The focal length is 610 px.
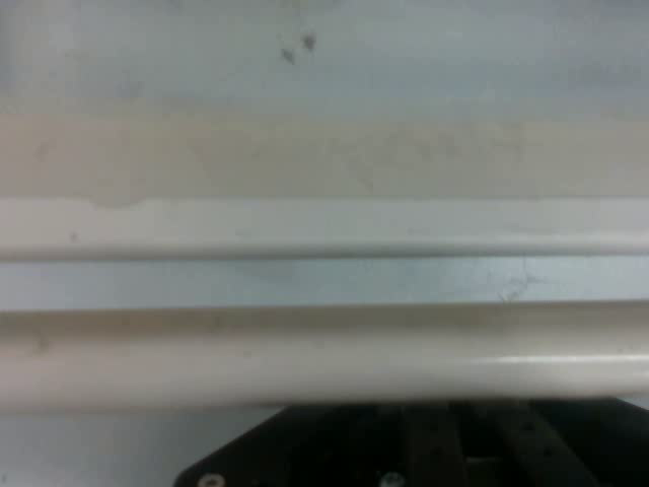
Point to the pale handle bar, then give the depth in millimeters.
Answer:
(325, 366), 143 millimeters

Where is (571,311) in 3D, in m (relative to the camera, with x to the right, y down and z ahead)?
(0.063, 0.018, 0.159)

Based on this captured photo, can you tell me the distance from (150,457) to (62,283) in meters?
0.078

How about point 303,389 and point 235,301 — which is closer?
point 303,389

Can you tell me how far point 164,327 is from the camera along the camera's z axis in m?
0.148

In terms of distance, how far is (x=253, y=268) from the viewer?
26.1cm

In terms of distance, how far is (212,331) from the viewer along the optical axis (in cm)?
14.7

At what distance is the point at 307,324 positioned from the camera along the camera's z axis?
15.1cm

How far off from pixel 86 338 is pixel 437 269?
161mm

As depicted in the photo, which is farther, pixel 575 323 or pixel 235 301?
pixel 235 301

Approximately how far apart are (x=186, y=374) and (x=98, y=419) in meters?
0.126

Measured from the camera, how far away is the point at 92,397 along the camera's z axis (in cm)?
14.1

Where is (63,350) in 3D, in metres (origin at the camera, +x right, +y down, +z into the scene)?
(-0.060, 0.025, 0.141)

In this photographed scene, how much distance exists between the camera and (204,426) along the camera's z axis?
248mm

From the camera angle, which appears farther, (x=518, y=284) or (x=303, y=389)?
(x=518, y=284)

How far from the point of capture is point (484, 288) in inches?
10.46

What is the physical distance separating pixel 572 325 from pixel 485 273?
11.5cm

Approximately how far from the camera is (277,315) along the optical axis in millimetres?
154

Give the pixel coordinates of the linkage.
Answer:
[406,446]
